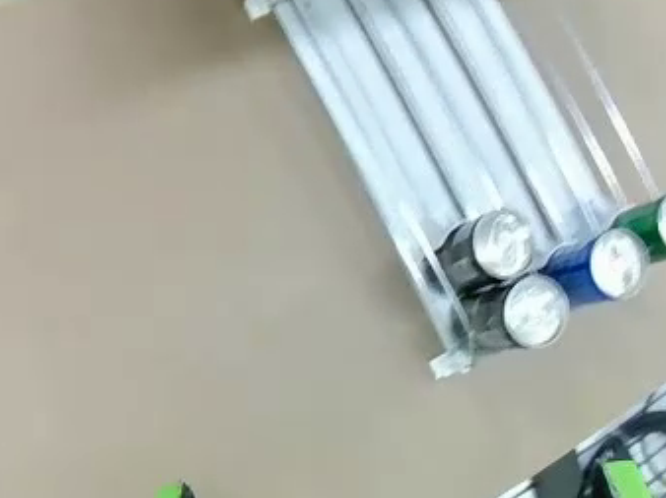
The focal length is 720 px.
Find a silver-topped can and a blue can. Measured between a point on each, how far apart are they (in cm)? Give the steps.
Silver-topped can: at (489, 250), depth ≈ 50.6 cm
Blue can: at (599, 270), depth ≈ 50.7 cm
Gap in the image plane ≈ 8.6 cm
Depth gap = 50.7 - 50.6 = 0.1 cm
Straight-line distance = √(gap in the image plane² + depth gap²) = √(8.6² + 0.1²) = 8.6 cm
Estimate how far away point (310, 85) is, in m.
0.617
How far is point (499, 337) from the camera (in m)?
0.529
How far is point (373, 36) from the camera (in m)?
0.631
